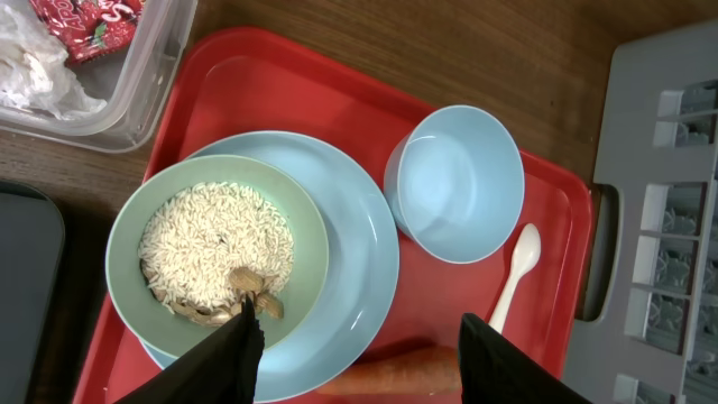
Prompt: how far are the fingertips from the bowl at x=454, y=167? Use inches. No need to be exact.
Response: Roughly 10 in

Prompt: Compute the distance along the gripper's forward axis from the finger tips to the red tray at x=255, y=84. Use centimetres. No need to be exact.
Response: Roughly 20 cm

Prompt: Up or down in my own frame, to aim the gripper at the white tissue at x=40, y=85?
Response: Up

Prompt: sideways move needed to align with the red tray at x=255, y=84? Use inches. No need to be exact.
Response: 3 in left

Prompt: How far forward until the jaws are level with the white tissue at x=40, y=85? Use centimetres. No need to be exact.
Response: Roughly 12 cm

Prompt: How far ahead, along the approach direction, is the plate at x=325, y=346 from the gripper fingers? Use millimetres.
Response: Roughly 129 mm

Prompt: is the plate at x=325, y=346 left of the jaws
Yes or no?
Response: Yes

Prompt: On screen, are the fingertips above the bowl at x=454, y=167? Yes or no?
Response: No

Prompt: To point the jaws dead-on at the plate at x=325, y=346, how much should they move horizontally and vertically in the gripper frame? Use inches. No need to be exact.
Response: 1 in left; 6 in down

